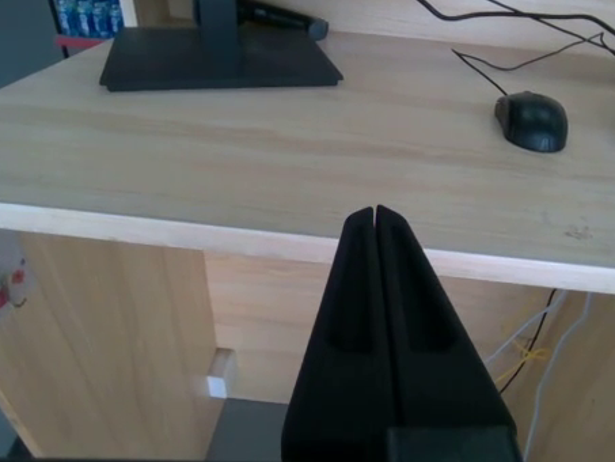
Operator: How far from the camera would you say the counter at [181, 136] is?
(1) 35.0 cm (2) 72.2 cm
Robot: (1) 35.0 cm
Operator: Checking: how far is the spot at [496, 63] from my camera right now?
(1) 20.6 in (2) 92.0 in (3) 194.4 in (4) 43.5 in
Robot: (1) 20.6 in
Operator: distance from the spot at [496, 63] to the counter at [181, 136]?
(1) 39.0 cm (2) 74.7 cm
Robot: (1) 39.0 cm
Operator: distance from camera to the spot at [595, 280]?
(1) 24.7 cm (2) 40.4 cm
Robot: (1) 24.7 cm
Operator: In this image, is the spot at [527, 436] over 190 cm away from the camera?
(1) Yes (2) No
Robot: (2) No
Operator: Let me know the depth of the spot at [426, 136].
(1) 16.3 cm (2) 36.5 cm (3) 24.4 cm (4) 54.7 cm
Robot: (2) 36.5 cm
